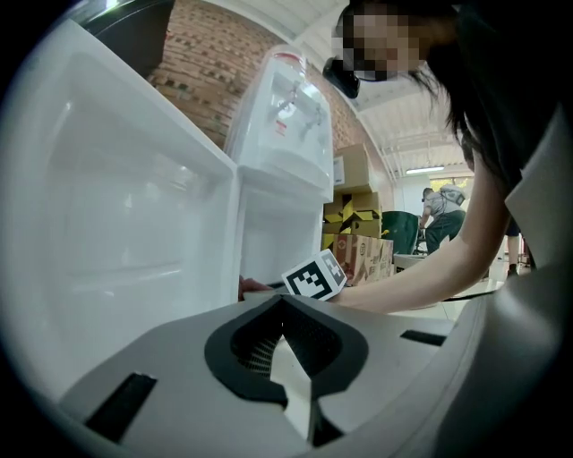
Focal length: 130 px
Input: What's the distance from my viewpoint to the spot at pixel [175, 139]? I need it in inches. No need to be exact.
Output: 4 in.
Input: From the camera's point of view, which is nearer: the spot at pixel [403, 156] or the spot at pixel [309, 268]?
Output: The spot at pixel [309, 268].
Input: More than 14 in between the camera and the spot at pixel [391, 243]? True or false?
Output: True.
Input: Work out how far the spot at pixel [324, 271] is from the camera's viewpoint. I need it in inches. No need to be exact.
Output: 7 in.
